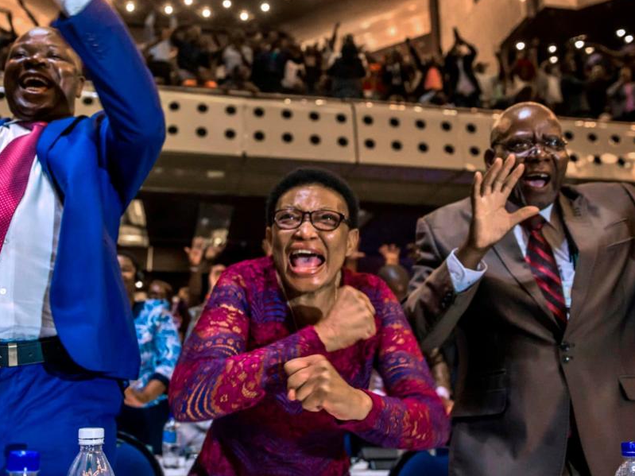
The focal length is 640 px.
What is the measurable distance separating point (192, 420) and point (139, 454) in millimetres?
859

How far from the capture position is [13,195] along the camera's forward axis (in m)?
1.40

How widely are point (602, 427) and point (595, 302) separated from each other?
333 millimetres

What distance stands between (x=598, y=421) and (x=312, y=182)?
0.96 m

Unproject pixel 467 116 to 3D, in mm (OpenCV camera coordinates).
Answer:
(1813, -1485, 8085)

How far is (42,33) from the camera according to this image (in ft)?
5.36

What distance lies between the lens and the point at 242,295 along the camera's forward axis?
5.28 feet

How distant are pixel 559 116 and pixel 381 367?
26.1 ft

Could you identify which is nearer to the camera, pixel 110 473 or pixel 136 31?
pixel 110 473

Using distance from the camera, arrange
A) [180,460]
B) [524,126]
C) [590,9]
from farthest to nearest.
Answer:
[590,9]
[180,460]
[524,126]

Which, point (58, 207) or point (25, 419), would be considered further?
point (58, 207)

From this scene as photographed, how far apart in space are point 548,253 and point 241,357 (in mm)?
1075

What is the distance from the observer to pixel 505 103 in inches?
351

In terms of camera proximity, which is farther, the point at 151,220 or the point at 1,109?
the point at 151,220

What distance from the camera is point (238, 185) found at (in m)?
7.85

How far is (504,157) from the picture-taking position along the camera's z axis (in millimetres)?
2055

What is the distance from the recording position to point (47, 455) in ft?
4.01

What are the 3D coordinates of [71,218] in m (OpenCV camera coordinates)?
(-0.54, -0.04, 1.37)

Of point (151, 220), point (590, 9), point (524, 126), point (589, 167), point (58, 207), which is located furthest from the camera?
point (590, 9)

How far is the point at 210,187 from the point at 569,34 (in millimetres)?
9467

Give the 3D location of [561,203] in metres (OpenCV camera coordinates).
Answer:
(0.73, -0.10, 2.04)

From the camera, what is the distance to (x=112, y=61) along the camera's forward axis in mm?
1310

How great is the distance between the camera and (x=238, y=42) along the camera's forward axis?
8.93m
